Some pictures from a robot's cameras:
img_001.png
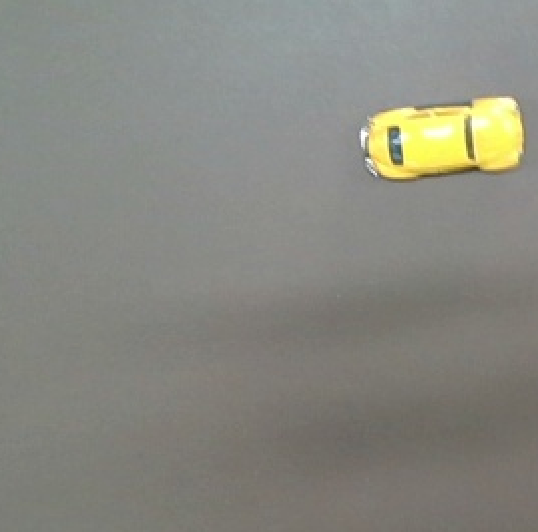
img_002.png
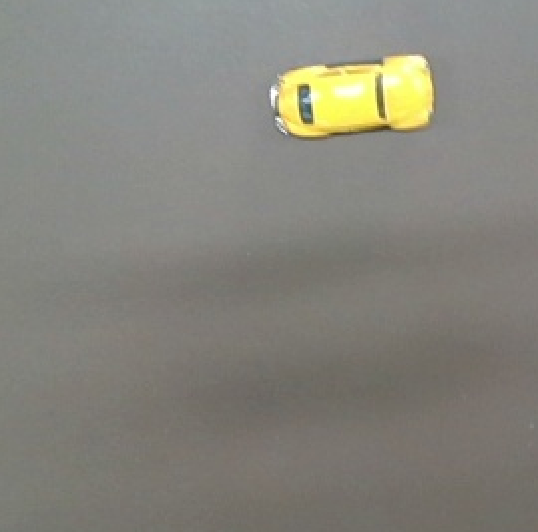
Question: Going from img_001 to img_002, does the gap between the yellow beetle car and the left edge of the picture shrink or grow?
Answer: Shrink.

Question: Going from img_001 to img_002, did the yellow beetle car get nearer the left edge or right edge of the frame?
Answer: Left edge.

